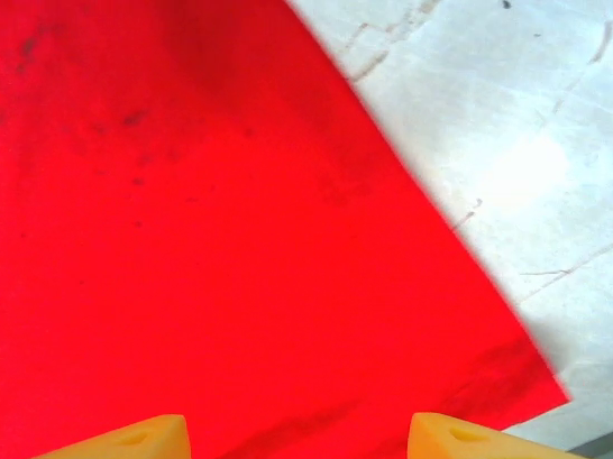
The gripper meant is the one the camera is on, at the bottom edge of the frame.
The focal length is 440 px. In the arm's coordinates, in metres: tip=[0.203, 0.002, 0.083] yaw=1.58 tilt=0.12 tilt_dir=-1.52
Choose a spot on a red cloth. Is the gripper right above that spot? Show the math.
Red cloth: pixel (184, 229)
Going straight down, the gripper lands at: (321, 272)
Gap right in the picture ~ -0.050 m
Gap up in the picture ~ 0.015 m
Picture right, in the arm's axes = (cos(yaw), sin(yaw)) = (cos(1.58), sin(1.58)) = (-0.009, 1.000)
Picture up, in the arm's axes = (-sin(yaw), cos(yaw)) = (-1.000, -0.009)
Move = gap right * picture right + gap up * picture up = -0.050 * (-0.009, 1.000) + 0.015 * (-1.000, -0.009) = (-0.015, -0.050) m
Goal = tip + move = (0.203, 0.002) + (-0.015, -0.050) = (0.188, -0.048) m
Distance to move = sqrt((-0.015)**2 + (-0.050)**2) = 0.052 m
Lined up (within 0.02 m)? 0.052 >= 0.02, so no
